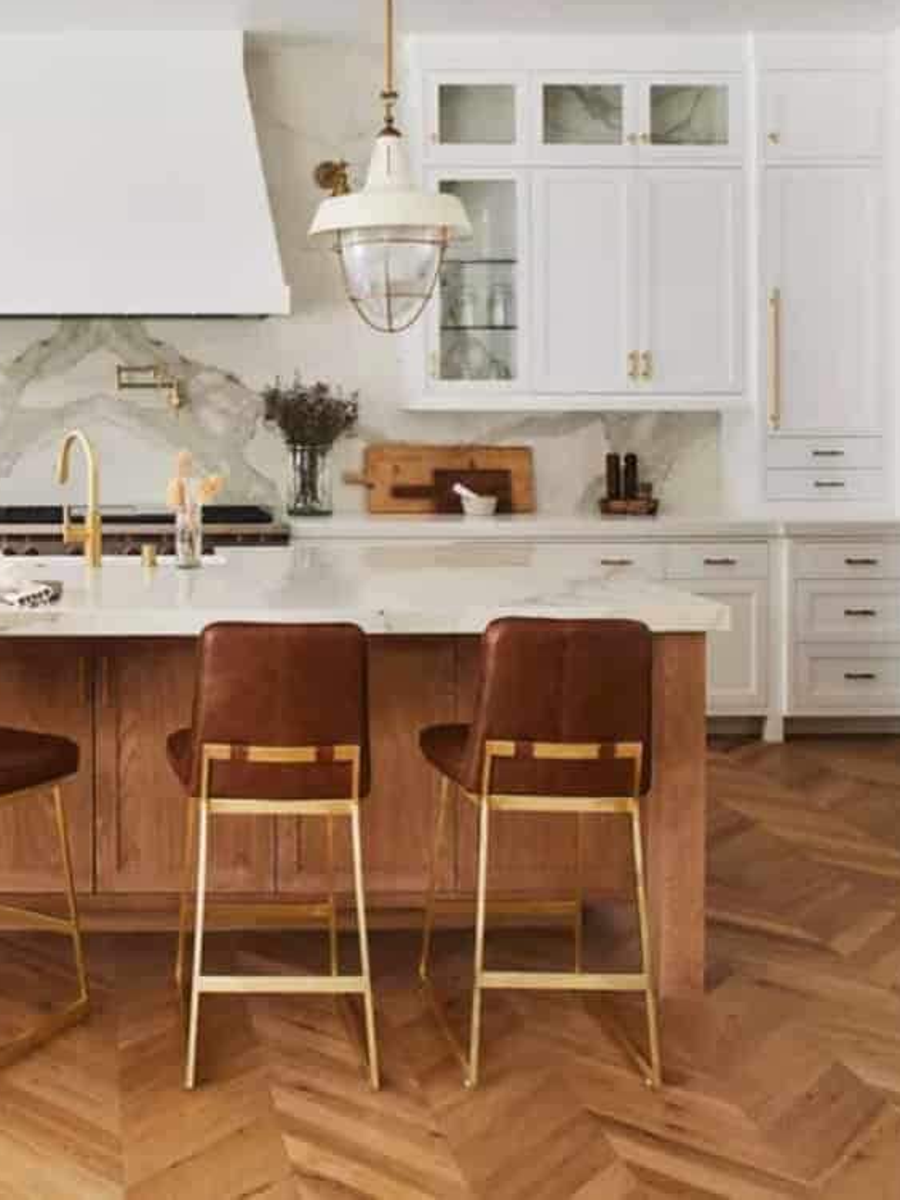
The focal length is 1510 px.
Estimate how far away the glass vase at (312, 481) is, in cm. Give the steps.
Endpoints: (309, 445), (309, 517)
Physical span ≈ 29.5 cm
Span in pixels = 517 - 445 = 72 px
Distance = focal length · physical span / span in pixels = 1510 · 29.5 / 72 = 618.7 cm
